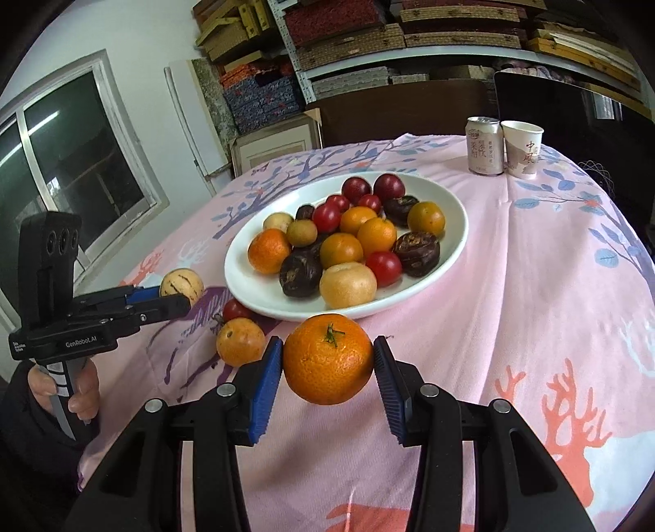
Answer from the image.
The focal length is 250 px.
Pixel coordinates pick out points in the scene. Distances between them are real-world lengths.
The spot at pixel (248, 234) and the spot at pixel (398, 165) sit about 29.4 cm from each other.
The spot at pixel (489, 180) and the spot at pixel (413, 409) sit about 37.3 cm from each other.
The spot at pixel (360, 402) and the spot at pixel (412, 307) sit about 8.4 cm from each other.
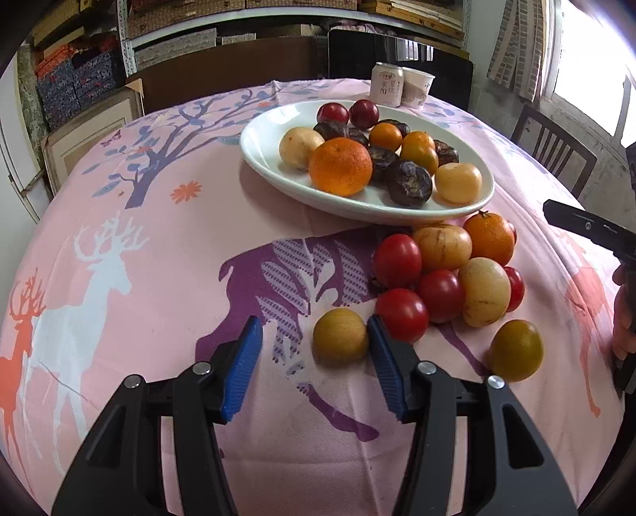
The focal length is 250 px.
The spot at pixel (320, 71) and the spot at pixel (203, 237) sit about 117.4 cm from each other.
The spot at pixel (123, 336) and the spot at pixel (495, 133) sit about 63.1 cm from each other.
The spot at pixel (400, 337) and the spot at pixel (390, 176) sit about 11.9 cm from each other.
